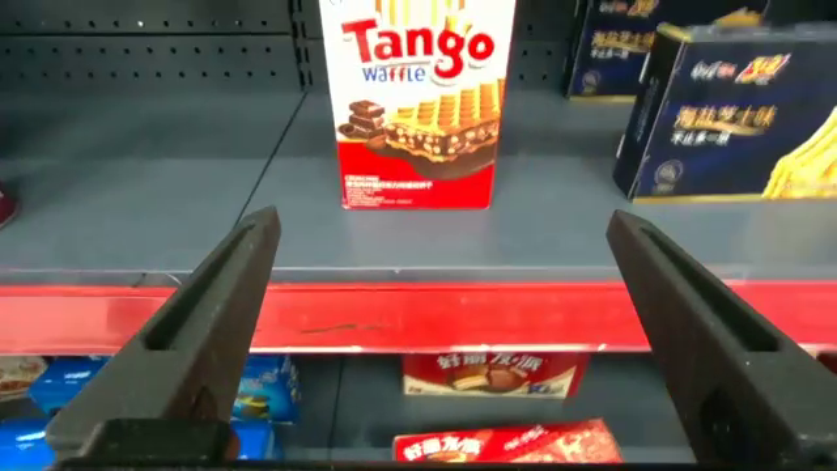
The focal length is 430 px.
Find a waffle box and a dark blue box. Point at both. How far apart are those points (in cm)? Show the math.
Waffle box: at (419, 105), depth: about 26.5 cm
Dark blue box: at (719, 118), depth: about 27.4 cm
Offset across the image: about 19.4 cm
Depth offset = 27.4 - 26.5 = 0.9 cm
Distance = sqrt(offset across the image^2 + depth offset^2) = sqrt(19.4^2 + 0.9^2) = 19.4 cm
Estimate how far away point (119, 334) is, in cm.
25.8
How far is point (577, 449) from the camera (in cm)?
46.3
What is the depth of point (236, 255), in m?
0.099
